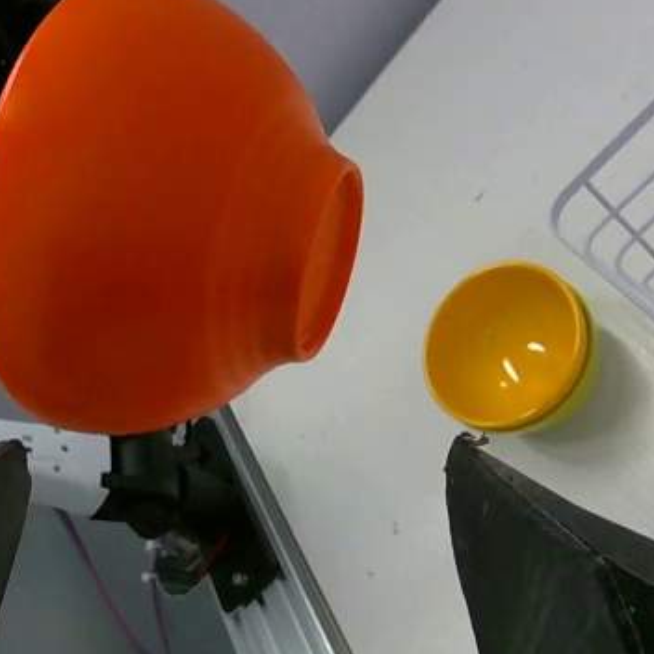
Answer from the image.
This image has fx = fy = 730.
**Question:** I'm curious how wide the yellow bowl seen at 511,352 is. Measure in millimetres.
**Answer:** Roughly 115 mm.

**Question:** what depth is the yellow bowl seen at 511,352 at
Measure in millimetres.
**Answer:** Roughly 506 mm.

